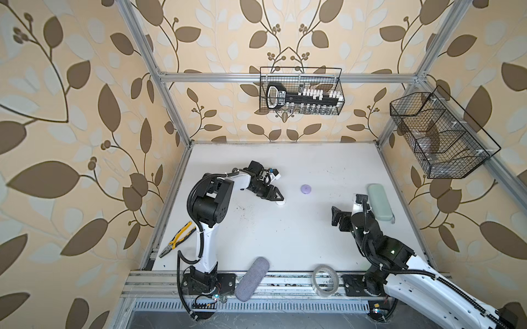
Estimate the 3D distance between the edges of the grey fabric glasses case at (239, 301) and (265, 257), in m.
0.165
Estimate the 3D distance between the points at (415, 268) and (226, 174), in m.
0.567
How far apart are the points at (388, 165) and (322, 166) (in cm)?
40.1
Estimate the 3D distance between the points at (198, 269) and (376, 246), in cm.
54.7
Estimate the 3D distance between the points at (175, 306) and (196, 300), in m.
0.073
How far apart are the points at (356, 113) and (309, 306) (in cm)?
93.4
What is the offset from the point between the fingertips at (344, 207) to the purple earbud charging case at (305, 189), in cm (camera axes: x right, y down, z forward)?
-11.7, -4.6, 20.9
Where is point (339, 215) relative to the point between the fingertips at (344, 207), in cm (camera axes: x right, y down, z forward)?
-4.8, 0.6, -8.5
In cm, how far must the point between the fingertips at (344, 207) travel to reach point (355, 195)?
11.8
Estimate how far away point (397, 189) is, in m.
1.070
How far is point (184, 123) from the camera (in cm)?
116.3
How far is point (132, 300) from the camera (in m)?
0.728
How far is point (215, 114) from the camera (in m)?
1.107
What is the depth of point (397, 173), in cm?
112.3
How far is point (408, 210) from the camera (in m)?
0.994
